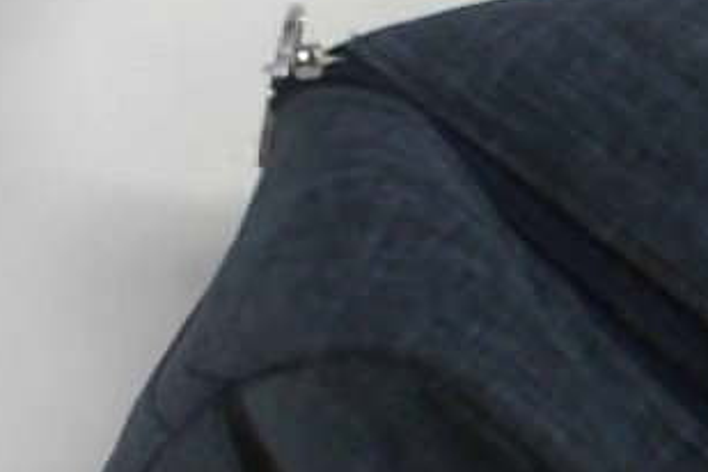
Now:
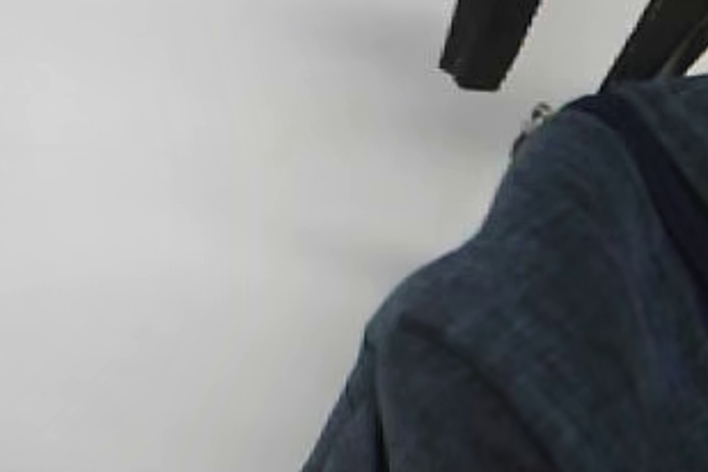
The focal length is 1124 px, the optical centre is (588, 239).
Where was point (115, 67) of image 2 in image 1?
out of view
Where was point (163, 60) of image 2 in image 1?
out of view
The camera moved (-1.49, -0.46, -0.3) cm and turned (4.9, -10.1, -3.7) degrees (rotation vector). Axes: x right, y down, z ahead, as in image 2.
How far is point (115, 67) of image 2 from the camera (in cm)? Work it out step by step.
Same point in image 1: out of view, so can't triangulate
Estimated depth ≈ 38.8 cm
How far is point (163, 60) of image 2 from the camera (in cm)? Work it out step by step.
Same point in image 1: out of view, so can't triangulate
Estimated depth ≈ 38.5 cm
